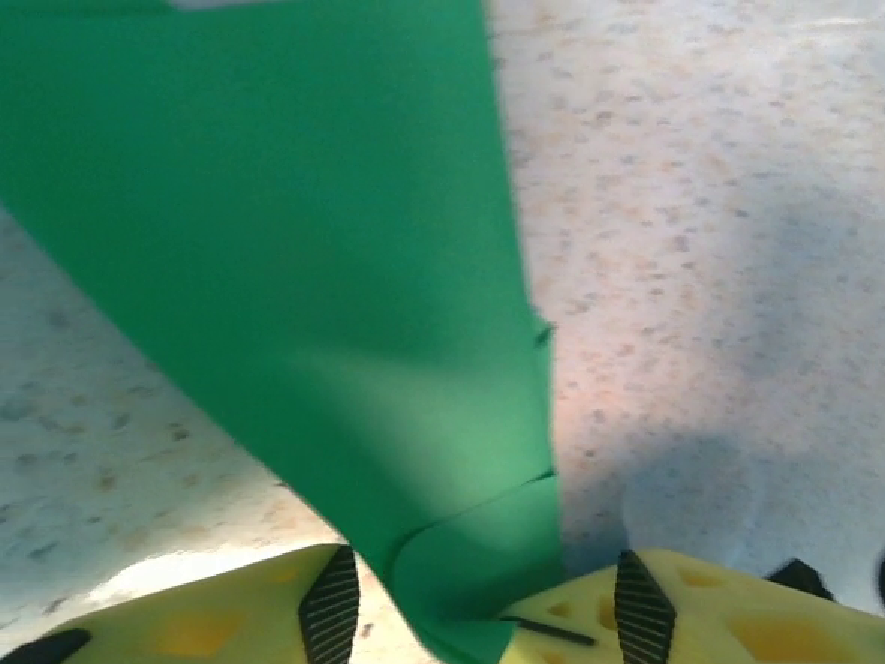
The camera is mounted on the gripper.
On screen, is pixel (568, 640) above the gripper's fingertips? No.
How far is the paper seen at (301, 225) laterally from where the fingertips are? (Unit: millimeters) Left: 32 mm.
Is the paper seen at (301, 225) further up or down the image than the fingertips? Up.
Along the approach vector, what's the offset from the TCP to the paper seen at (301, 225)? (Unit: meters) 0.029 m.
